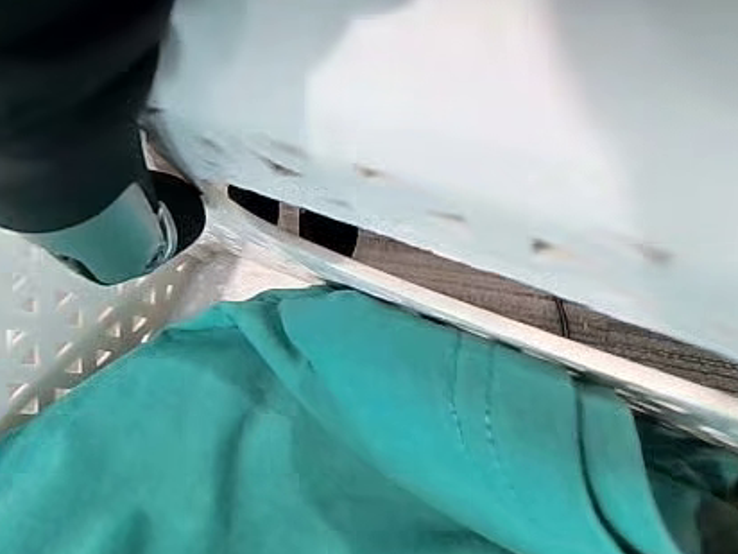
How much greater is the camera distance to point (158, 418) than to point (221, 164) (millimeters)? Number only.
=> 70
Relative to the camera, is point (330, 54) farther off than point (99, 540)? (yes/no)
=> No
Which is the closer of the two, point (149, 535) or point (160, 147)?
=> point (160, 147)
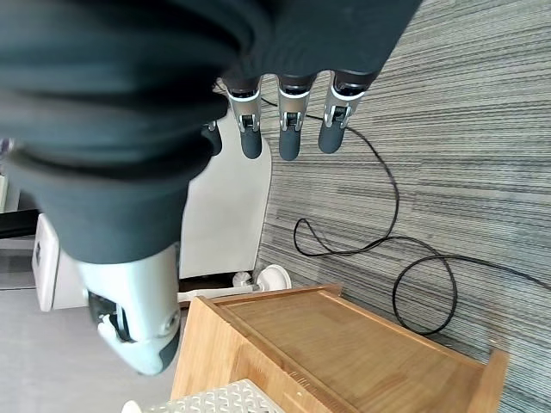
How much greater is the camera distance to point (511, 207) than to point (408, 372) (millimeters)? Number only.
=> 128
Relative to the camera, is point (223, 246) farther off than point (21, 356)? (yes/no)
=> Yes
Which is the closer of the two, point (249, 102) or point (282, 202)?
=> point (249, 102)
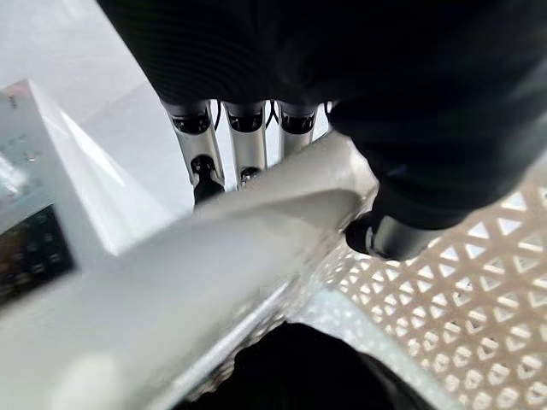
Which is the closer of the two, point (500, 151) or point (298, 161)?
=> point (500, 151)
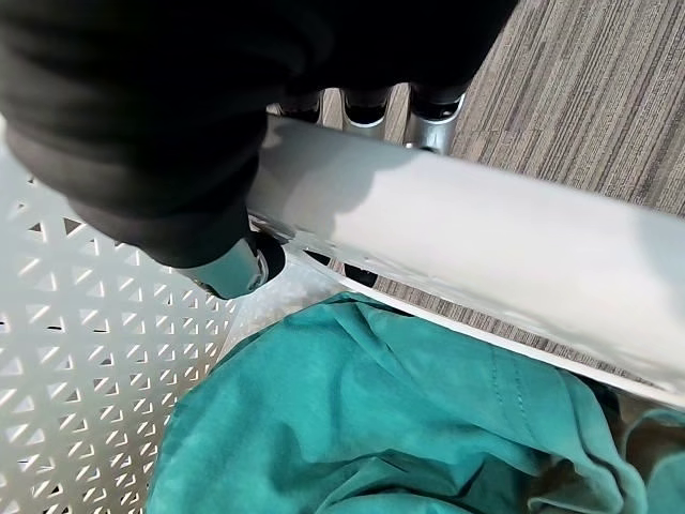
Which is the closer of the two, point (634, 41) or point (568, 251)?
=> point (568, 251)
